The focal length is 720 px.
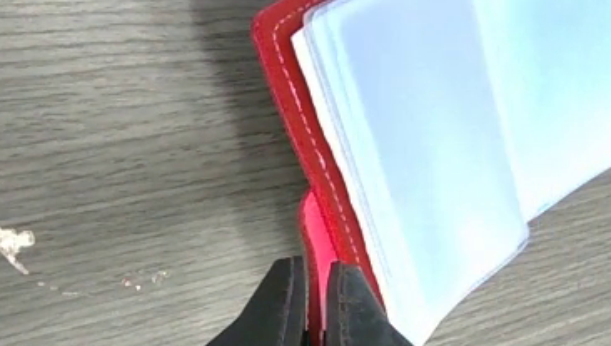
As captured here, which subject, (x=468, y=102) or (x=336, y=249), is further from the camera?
(x=468, y=102)

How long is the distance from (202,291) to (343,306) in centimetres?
9.2

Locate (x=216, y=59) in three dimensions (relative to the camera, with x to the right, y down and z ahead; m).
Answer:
(-0.023, -0.029, 0.185)

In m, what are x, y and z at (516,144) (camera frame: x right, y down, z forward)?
(0.067, -0.009, 0.226)

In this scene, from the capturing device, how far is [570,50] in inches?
9.04

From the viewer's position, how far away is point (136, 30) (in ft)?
0.573

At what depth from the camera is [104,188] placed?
17.9 cm

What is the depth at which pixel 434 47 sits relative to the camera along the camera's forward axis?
196mm

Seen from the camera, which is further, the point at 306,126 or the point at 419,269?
the point at 419,269

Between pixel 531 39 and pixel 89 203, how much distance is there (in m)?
0.139

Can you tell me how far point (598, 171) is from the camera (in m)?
0.250

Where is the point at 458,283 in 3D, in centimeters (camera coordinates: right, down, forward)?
(4.4, 3.2, 20.4)

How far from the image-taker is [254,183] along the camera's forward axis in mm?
198

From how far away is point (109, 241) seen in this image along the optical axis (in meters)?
0.182

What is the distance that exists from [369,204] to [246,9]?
2.33 inches

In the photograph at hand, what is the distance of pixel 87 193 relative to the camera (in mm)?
177

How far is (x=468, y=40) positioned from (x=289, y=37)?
65 mm

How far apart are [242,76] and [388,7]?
41 millimetres

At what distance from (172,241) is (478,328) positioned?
0.389 feet

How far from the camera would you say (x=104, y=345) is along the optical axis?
7.36 inches
